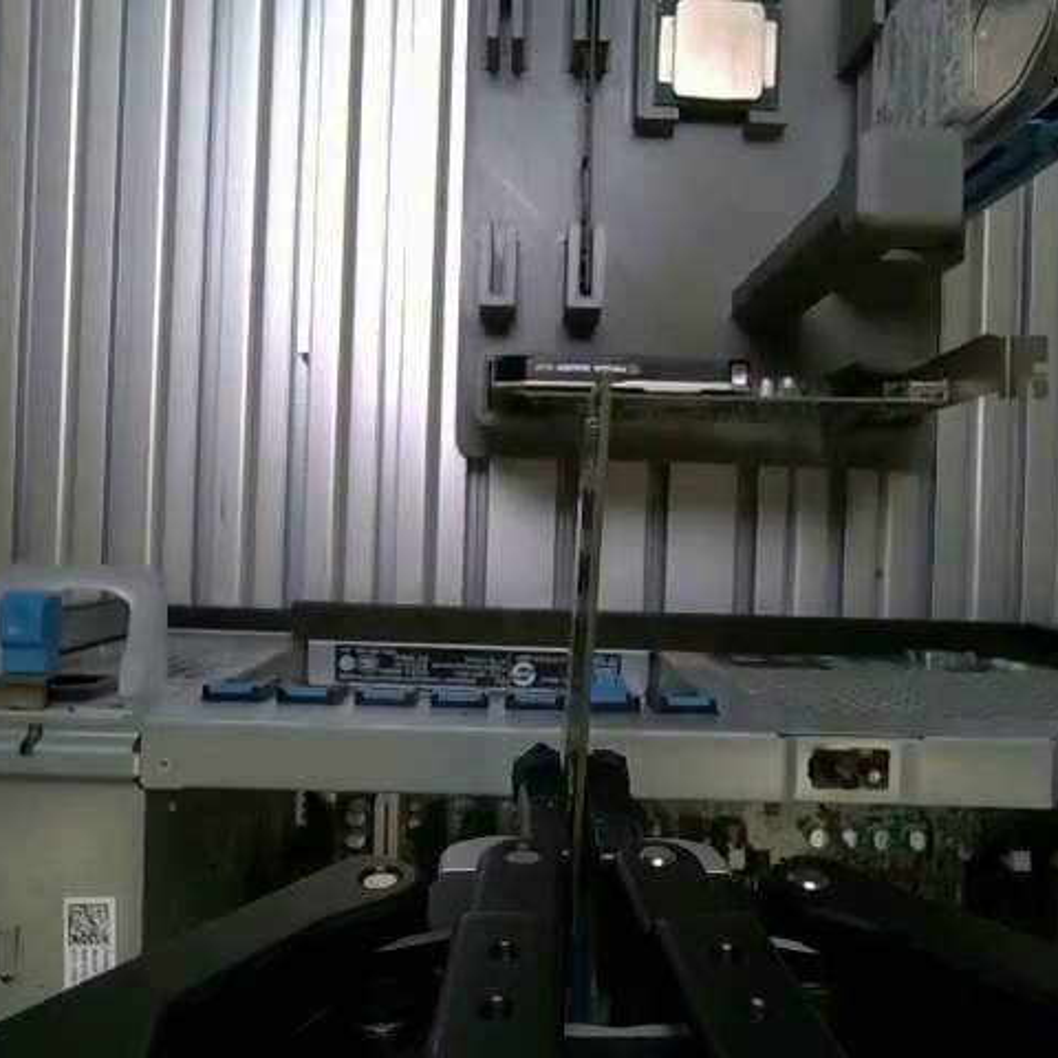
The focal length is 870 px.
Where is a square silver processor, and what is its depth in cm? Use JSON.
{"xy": [726, 49], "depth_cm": 35.7}
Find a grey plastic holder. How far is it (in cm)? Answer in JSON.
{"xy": [137, 585], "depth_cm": 24.6}
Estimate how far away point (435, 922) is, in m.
0.103
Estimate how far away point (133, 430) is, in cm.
37.6
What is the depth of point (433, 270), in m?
0.380
